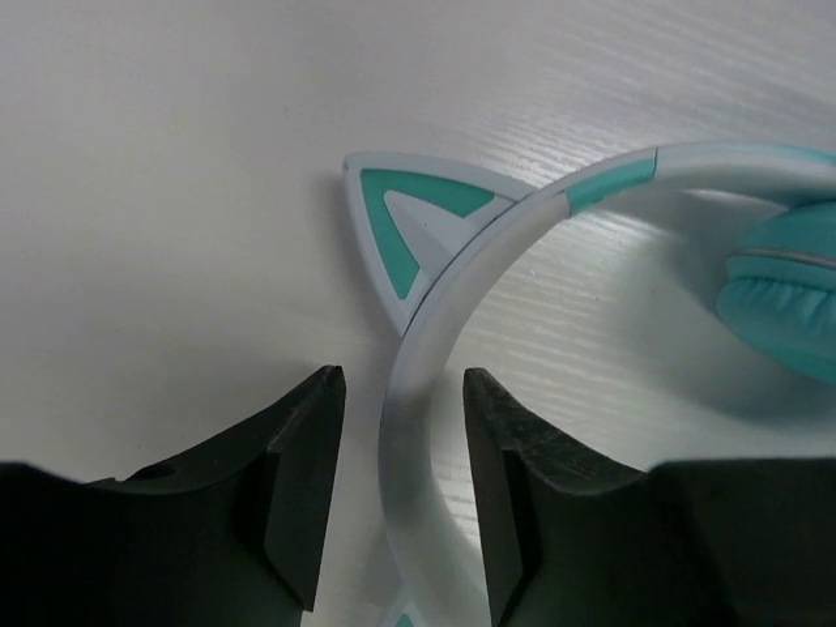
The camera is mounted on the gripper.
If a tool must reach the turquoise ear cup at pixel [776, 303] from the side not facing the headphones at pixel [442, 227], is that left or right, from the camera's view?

right

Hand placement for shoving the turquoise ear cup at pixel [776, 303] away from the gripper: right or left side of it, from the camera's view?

left

